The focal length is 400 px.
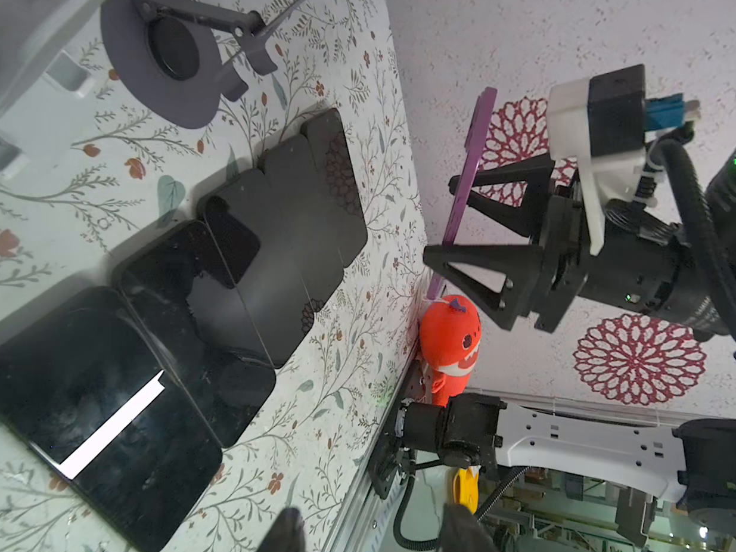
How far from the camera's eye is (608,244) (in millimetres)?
252

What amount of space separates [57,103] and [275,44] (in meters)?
0.20

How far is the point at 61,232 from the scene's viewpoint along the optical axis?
20.8 centimetres

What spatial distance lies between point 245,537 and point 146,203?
0.25 m

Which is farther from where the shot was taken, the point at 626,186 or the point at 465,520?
the point at 626,186

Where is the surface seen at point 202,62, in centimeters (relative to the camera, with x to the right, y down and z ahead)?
(-11.3, -13.6, 28.6)

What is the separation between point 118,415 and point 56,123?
0.474 ft

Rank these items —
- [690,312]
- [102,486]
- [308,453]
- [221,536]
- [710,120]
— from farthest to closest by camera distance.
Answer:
[710,120], [308,453], [221,536], [690,312], [102,486]

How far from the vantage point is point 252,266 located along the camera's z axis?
1.030 ft

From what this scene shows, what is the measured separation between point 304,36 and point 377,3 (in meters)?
0.20

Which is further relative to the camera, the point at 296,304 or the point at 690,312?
the point at 296,304

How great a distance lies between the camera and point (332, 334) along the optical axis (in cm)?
43.1

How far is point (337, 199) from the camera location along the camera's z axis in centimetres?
42.7

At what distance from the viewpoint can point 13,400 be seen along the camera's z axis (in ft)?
0.59

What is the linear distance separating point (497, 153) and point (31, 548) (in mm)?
675

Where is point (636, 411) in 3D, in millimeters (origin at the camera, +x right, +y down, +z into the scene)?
(548, 260, 787)

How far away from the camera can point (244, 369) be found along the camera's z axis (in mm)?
306

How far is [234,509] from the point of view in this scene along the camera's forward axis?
30.4 centimetres

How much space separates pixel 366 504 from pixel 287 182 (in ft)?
1.24

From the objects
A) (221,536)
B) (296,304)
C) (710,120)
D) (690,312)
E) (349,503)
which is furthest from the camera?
(710,120)

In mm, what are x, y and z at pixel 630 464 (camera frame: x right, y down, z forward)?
(287, 194, 419)

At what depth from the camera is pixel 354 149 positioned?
1.578 feet

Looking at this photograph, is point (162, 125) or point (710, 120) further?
point (710, 120)
